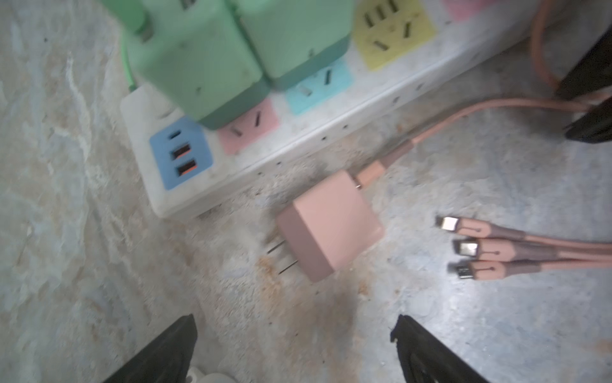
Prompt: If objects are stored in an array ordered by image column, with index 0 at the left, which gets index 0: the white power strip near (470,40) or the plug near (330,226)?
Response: The plug.

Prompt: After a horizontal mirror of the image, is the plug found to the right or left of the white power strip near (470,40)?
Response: Right.

